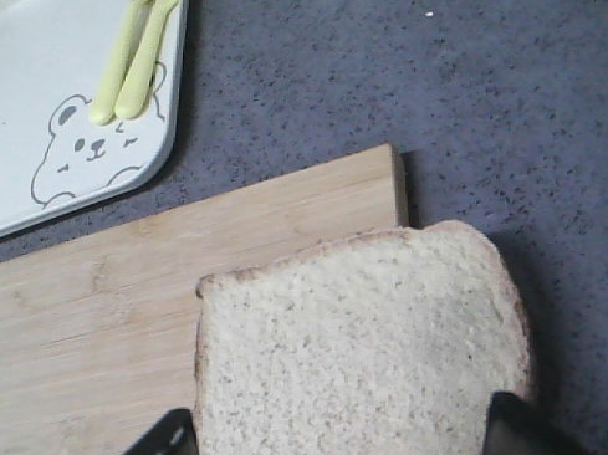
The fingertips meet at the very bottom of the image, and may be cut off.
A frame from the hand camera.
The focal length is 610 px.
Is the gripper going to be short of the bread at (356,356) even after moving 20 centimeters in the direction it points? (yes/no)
No
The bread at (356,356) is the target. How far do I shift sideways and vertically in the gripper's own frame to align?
Right by 0.5 centimeters / down by 3.9 centimeters
